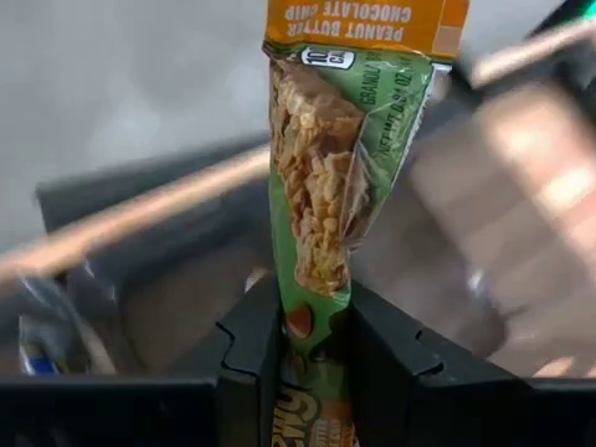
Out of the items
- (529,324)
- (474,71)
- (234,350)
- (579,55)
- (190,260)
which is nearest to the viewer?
(234,350)

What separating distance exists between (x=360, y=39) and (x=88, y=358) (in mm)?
246

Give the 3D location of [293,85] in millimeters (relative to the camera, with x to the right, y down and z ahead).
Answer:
(-1, -28, 80)

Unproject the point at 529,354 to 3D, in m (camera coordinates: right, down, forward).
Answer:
(0.186, 0.105, 0.330)

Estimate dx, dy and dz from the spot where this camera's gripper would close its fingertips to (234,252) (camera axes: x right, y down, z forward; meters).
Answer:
(-0.051, 0.001, 0.183)

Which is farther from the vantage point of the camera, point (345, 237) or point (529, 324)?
point (529, 324)

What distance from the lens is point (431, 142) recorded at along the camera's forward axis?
0.38 meters

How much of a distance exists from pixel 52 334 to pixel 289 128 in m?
0.24

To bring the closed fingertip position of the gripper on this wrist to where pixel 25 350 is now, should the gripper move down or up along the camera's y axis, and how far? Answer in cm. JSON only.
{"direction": "down", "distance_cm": 5.7}

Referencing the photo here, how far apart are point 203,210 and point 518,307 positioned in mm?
270

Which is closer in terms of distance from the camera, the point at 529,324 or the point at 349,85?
the point at 349,85

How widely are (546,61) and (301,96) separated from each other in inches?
18.62

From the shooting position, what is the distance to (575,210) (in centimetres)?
39.6

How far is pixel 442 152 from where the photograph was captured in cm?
37.7

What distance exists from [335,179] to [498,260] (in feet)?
1.06

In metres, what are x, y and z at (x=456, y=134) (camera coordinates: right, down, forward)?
(0.149, -0.084, 0.389)

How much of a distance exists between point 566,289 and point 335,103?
372 millimetres

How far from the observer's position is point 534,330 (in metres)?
0.34

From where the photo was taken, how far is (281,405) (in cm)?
8.5

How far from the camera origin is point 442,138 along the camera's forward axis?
1.253 ft

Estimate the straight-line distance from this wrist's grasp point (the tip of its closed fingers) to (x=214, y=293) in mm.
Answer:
184

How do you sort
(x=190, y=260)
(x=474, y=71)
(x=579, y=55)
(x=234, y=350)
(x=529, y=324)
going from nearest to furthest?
(x=234, y=350)
(x=190, y=260)
(x=529, y=324)
(x=474, y=71)
(x=579, y=55)

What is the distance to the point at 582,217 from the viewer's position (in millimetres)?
395

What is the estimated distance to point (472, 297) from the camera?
0.33 meters

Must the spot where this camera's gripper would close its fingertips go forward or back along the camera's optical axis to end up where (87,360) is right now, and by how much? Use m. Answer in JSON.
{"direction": "forward", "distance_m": 0.131}

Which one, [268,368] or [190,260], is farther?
[190,260]

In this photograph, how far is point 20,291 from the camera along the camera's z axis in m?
0.25
